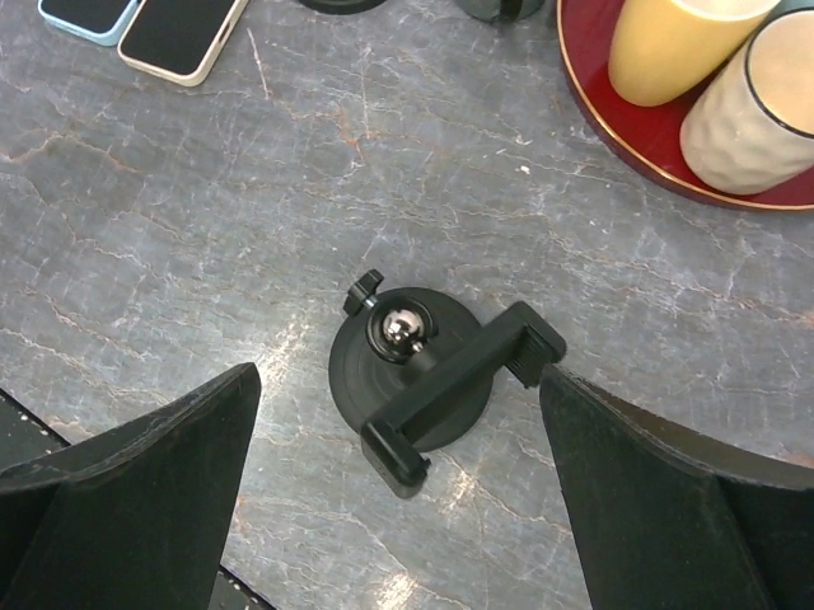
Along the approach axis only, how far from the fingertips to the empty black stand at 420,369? 0.4 inches
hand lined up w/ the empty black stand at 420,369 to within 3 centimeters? Yes
